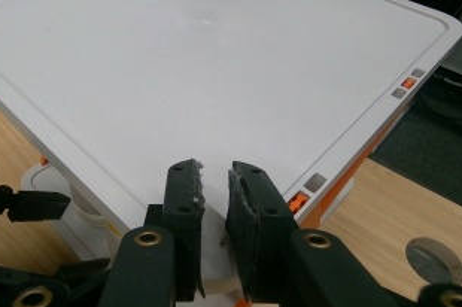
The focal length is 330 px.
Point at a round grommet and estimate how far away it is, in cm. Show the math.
Position in the image: (432, 261)
Edges: (406, 258), (461, 261)
Span in pixels = √((461 − 406)² + (261 − 258)²) = 55 px
Real span ≈ 5.0 cm
Distance = focal length × real span ÷ span in pixels = 330 × 5.0 ÷ 55 = 30.0 cm
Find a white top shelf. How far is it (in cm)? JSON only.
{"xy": [192, 73], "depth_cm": 16.8}
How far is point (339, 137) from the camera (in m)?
0.139
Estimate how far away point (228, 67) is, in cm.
17.3
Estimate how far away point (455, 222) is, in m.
0.319
